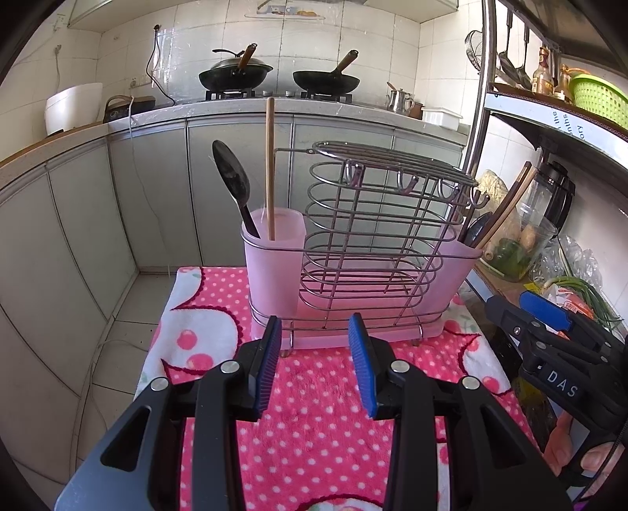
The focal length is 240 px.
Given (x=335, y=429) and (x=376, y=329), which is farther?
(x=376, y=329)

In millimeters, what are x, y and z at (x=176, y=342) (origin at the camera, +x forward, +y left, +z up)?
(273, 186, -112)

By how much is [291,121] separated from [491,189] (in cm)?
66.7

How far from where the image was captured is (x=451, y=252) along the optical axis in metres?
0.239

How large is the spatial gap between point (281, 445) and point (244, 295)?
23.1 centimetres

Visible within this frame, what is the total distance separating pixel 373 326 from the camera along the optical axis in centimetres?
29.2

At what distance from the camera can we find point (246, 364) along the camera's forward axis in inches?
3.22

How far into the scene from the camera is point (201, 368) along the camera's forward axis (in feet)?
0.830

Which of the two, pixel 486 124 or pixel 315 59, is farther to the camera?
pixel 315 59

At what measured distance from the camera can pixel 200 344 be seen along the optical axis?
11.05 inches

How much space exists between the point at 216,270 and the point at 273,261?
0.738ft

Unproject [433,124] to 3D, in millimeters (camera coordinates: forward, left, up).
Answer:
(799, -491, 554)

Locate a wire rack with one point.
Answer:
(376, 244)

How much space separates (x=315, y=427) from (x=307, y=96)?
1.181 m

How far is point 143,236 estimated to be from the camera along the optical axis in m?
0.894

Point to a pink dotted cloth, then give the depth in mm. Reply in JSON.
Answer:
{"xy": [314, 413], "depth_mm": 227}

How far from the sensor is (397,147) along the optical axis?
2.810ft

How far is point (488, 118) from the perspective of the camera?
1.231ft

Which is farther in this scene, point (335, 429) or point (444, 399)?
point (335, 429)

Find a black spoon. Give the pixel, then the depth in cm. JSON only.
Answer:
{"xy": [231, 185], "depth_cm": 15.7}
